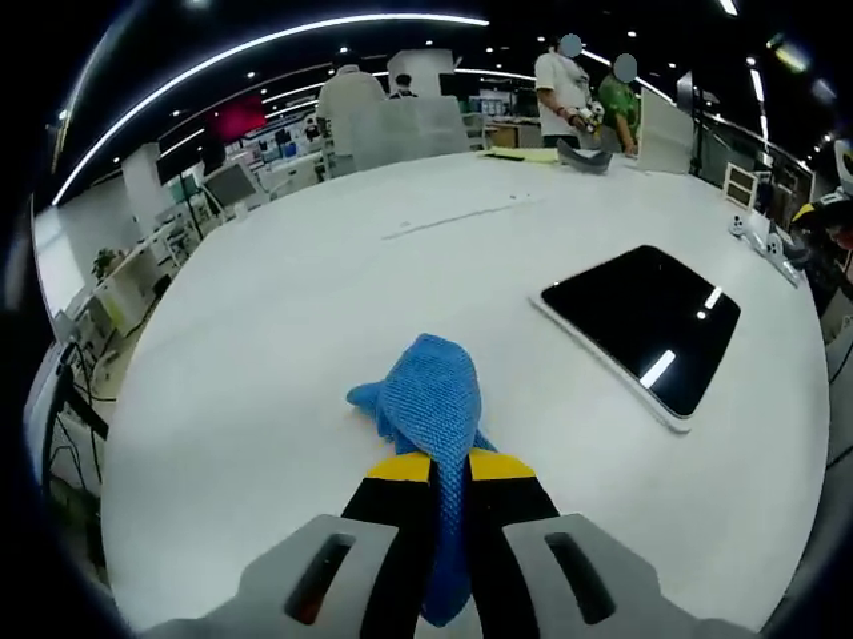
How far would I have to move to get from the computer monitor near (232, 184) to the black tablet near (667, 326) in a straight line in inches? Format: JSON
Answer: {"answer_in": 82.6}
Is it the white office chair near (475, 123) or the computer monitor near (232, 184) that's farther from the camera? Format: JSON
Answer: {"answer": "white office chair"}
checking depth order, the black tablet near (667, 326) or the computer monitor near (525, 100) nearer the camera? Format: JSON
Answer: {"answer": "black tablet"}
